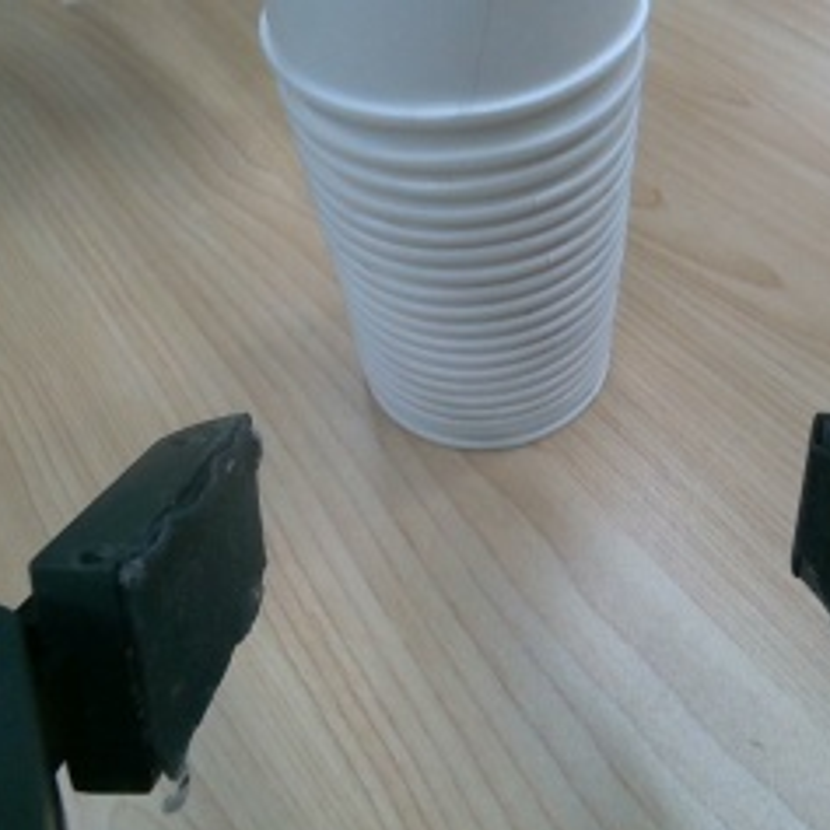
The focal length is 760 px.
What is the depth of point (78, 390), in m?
0.231
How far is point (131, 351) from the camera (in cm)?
23.9
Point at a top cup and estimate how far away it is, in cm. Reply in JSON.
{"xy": [400, 61], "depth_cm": 12.0}
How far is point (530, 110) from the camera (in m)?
0.127
